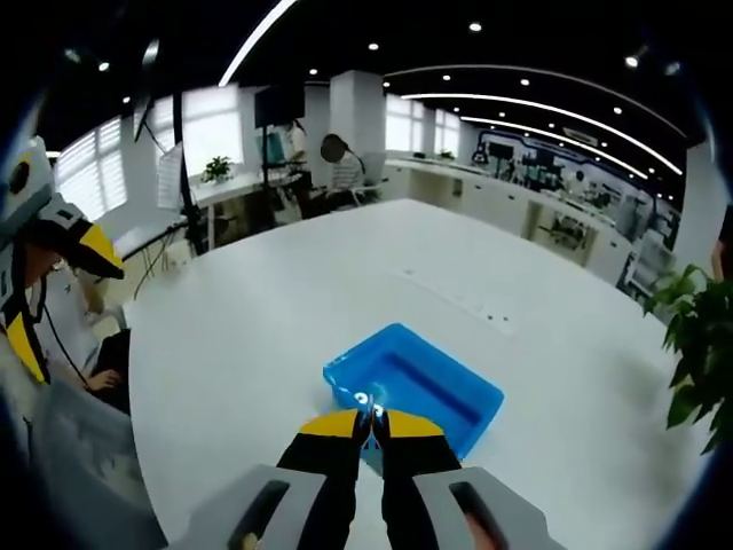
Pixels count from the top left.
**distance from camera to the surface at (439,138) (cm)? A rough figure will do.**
From the lens, the surface at (439,138) is about 504 centimetres away.

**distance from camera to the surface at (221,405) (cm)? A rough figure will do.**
From the lens, the surface at (221,405) is about 24 centimetres away.

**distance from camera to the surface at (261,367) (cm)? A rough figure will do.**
From the lens, the surface at (261,367) is about 30 centimetres away.

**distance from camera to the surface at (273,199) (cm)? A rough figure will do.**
From the lens, the surface at (273,199) is about 203 centimetres away.

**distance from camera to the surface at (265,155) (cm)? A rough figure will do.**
From the lens, the surface at (265,155) is about 143 centimetres away.

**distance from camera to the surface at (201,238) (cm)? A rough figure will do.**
From the lens, the surface at (201,238) is about 72 centimetres away.

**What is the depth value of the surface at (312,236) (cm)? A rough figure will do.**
The surface at (312,236) has a depth from the camera of 68 centimetres.

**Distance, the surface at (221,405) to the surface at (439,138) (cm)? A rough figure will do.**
Taking depth into account, the surface at (221,405) and the surface at (439,138) are 659 centimetres apart.

